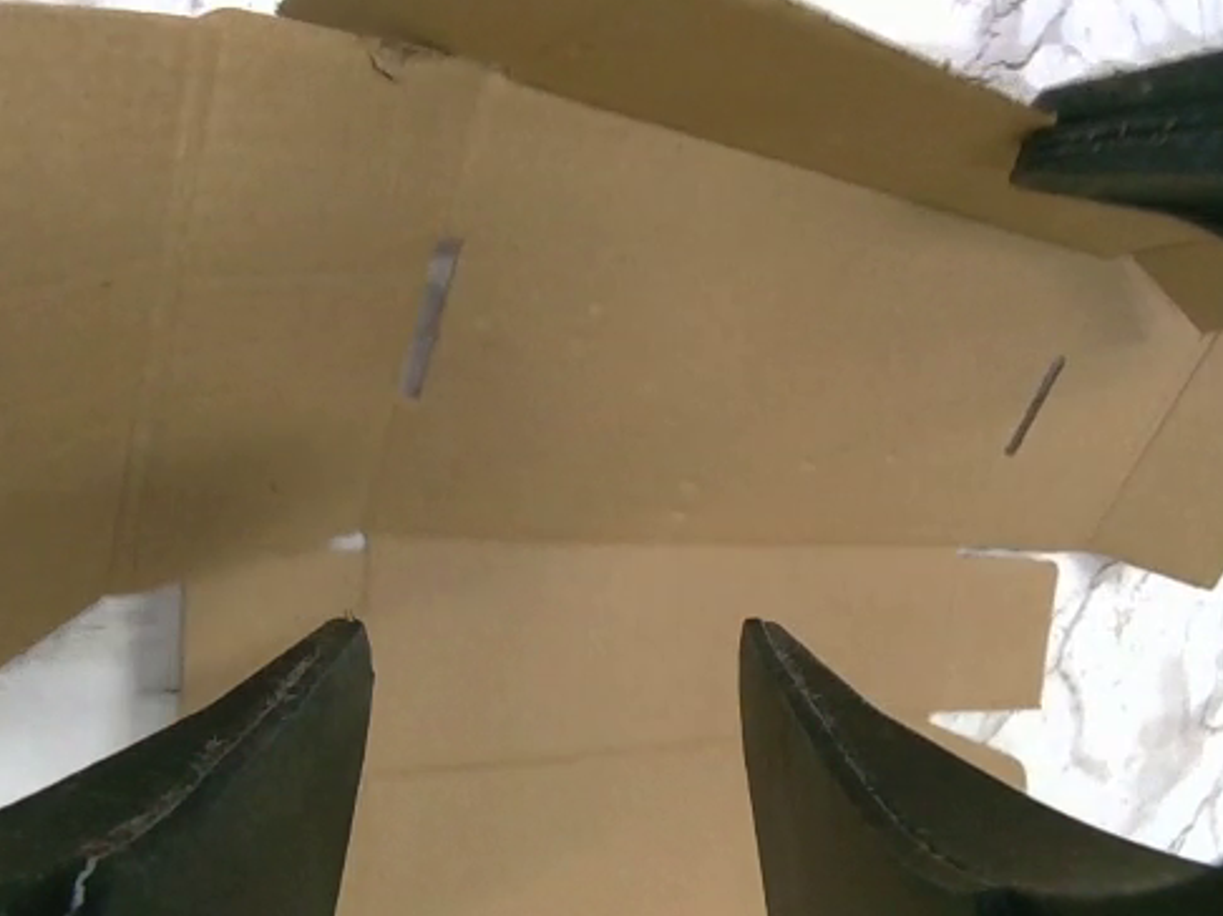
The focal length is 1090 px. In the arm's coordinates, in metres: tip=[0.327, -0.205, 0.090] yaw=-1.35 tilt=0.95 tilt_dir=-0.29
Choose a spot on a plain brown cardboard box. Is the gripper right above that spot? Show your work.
Plain brown cardboard box: at (776, 310)
Where the gripper would land: (345, 578)
Gap right in the image: about 0.085 m
Gap up in the image: about 0.053 m
Image right, in the arm's axes = (cos(yaw), sin(yaw)) = (cos(-1.35), sin(-1.35)) = (0.219, -0.976)
Image up, in the arm's axes = (-sin(yaw), cos(yaw)) = (0.976, 0.219)
Move = gap right * image right + gap up * image up = 0.085 * (0.219, -0.976) + 0.053 * (0.976, 0.219) = (0.070, -0.071) m
New position = tip + move = (0.327, -0.205) + (0.070, -0.071) = (0.397, -0.276) m
Length of the move = sqrt(0.070^2 + (-0.071)^2) = 0.100 m
Lined up (within 0.02 m)? 0.100 >= 0.02, so no
